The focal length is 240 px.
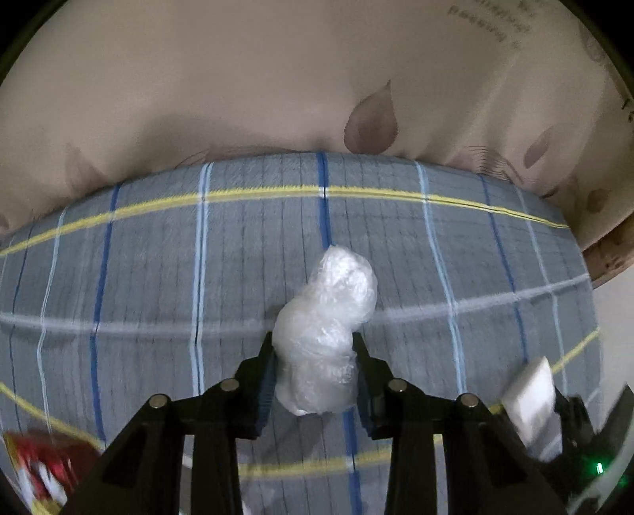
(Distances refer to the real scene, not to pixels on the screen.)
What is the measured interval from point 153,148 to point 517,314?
380 millimetres

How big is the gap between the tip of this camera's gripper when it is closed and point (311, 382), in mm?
37

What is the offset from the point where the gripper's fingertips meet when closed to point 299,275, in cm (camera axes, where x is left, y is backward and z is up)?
(0.9, -4.4, 3.3)

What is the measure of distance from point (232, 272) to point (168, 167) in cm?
12.5

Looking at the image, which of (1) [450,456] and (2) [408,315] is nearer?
(1) [450,456]

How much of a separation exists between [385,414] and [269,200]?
16.9 cm

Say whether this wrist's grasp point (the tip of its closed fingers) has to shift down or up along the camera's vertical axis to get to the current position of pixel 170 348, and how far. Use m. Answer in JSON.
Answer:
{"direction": "down", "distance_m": 0.019}

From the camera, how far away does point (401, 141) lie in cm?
19.8

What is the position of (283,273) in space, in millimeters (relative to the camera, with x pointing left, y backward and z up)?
(21, -174, -1)

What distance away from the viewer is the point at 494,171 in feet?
0.782

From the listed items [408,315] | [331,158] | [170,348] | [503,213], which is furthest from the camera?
[503,213]

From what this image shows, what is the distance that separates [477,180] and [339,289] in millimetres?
240

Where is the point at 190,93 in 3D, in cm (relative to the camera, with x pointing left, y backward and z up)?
(8.8, -12.3, 13.0)

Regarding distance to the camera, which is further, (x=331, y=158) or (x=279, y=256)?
(x=331, y=158)

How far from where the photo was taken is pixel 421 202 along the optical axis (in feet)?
0.675

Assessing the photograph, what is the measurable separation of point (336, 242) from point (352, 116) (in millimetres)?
114

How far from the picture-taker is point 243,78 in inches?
4.97

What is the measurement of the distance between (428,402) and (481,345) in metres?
0.151

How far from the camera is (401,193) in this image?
8.03 inches

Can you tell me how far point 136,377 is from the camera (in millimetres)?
133

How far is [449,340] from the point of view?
0.550ft

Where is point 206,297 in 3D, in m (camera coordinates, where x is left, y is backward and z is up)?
(0.076, -0.162, -0.018)

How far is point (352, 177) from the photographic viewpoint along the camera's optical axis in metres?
0.199

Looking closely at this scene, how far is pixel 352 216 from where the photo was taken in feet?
0.638

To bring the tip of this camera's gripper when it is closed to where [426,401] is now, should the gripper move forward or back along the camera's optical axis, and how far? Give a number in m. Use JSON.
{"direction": "back", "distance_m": 0.065}

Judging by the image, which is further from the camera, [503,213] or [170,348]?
[503,213]

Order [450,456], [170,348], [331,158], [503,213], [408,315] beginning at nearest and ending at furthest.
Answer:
1. [450,456]
2. [170,348]
3. [408,315]
4. [331,158]
5. [503,213]
